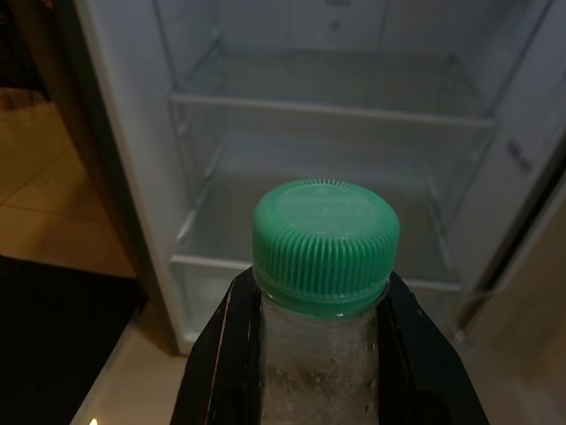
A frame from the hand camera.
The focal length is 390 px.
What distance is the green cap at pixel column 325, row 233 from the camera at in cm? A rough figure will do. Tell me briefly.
I'd estimate 7 centimetres.
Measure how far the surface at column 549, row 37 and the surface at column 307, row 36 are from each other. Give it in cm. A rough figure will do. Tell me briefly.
Just about 38 centimetres.
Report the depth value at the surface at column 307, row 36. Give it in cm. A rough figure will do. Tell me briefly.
67 centimetres.
